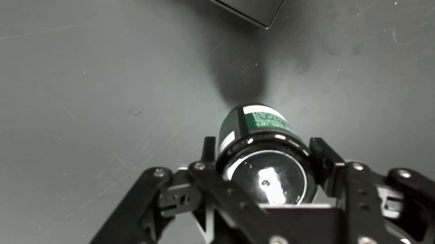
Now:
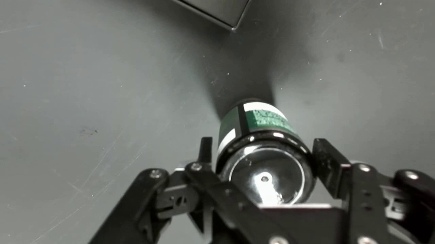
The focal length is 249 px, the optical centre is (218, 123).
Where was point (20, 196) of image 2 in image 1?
[74, 166]
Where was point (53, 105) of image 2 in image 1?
[105, 89]
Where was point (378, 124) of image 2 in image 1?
[389, 111]
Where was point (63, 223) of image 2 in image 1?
[108, 191]
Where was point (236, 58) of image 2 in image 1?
[263, 50]
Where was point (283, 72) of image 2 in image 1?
[305, 63]
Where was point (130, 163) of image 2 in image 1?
[168, 140]
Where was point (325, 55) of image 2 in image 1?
[343, 49]
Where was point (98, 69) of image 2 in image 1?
[145, 59]
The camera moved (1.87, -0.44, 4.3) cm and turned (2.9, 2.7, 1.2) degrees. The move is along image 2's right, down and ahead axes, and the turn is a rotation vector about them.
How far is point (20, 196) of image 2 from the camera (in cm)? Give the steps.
Match in image 1: (74, 166)
Lens distortion: small
Corrected for the turn = (74, 166) rotated by (-2.9, -2.7, -1.2) degrees = (57, 184)
Disparity in x = 57 - 20 = 37 px
Pixels from centre = 57 - 218 = -161 px
Depth = (focal length · move right - pixels from centre · move ahead) / disparity = (249 · 1.87 - (-161) · 4.3) / 37 = (465.63 - (-692.3)) / 37 = 1157.93 / 37 = 31.3 cm
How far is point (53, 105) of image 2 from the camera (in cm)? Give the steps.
Match in image 1: (105, 89)
Lens distortion: small
Corrected for the turn = (105, 89) rotated by (-2.9, -2.7, -1.2) degrees = (91, 104)
Disparity in x = 91 - 53 = 38 px
Pixels from centre = 91 - 218 = -127 px
Depth = (focal length · move right - pixels from centre · move ahead) / disparity = (249 · 1.87 - (-127) · 4.3) / 38 = (465.63 - (-546.1)) / 38 = 1011.73 / 38 = 26.6 cm
